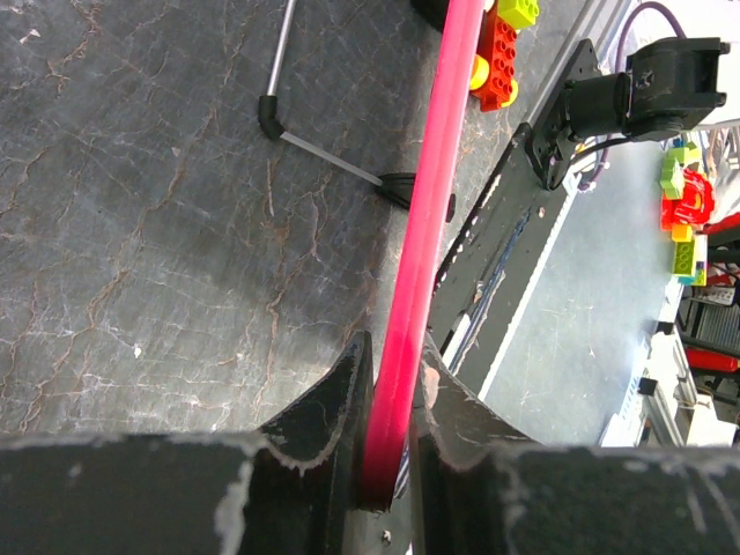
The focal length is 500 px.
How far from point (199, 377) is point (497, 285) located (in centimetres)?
29.7

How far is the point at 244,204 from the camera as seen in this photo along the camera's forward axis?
298 millimetres

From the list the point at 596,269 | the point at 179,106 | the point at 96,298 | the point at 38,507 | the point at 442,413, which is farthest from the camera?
the point at 596,269

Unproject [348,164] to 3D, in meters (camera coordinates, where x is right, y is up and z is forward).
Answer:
(-0.014, 0.078, 0.349)

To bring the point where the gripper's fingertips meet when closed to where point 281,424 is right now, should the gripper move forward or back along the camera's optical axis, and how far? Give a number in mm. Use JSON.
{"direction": "back", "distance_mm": 66}

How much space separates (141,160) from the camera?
258mm

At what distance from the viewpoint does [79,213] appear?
9.48 inches

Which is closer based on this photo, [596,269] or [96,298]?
[96,298]

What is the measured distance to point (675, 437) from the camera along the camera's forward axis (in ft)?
2.936

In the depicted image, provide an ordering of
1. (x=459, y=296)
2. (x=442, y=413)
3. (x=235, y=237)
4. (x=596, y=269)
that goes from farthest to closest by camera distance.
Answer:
(x=596, y=269), (x=459, y=296), (x=235, y=237), (x=442, y=413)

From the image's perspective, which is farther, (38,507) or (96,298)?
(96,298)

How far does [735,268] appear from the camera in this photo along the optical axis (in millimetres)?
3777

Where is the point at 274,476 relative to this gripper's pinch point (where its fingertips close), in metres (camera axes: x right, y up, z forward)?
(-0.013, 0.004, -0.111)

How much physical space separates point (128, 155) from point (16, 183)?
0.050 meters

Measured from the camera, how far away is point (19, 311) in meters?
0.227

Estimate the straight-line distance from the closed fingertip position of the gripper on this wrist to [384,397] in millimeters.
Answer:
61

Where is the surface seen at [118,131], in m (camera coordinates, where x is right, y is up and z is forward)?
(-0.123, 0.072, 0.250)

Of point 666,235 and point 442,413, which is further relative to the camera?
point 666,235

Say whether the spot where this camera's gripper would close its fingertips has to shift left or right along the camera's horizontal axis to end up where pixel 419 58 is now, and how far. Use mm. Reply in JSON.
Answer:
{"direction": "right", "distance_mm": 34}

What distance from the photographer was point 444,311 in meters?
0.433

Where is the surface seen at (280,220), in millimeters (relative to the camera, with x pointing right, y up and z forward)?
(-55, 36, 316)

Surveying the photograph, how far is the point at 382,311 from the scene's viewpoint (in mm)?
381

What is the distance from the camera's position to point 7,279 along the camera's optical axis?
22.3cm

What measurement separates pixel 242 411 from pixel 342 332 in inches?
3.44

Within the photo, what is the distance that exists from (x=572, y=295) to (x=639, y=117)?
217mm

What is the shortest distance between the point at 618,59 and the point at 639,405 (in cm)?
52.2

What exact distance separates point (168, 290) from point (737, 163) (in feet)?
4.823
